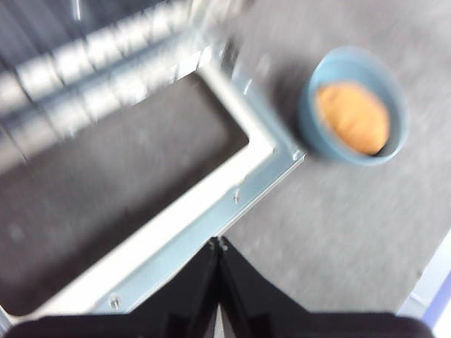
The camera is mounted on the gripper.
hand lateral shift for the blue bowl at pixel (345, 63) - Right: 13.8 centimeters.
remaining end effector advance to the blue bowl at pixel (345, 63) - 28.6 centimeters.
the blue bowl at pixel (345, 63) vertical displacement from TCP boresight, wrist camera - Up: 5.9 centimeters.
